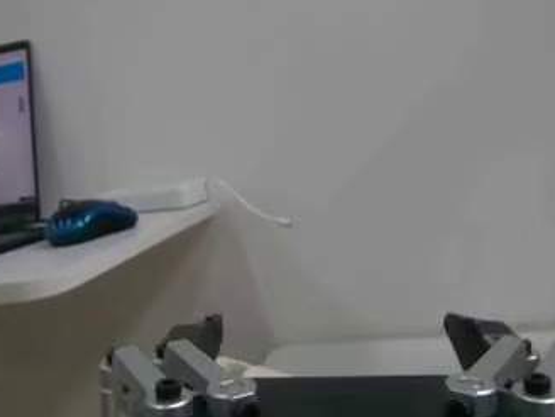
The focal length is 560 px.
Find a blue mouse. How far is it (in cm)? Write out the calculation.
Position in the image: (85, 219)
Edge pixels: (48, 222), (136, 222)
Size in the image = 136 − 48 = 88 px
Physical size ≈ 8.1 cm
Depth = focal length × physical size ÷ size in the image = 560 × 8.1 ÷ 88 = 51.5 cm
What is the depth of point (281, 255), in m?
0.724
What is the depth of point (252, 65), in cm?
69.3
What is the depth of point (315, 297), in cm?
72.3
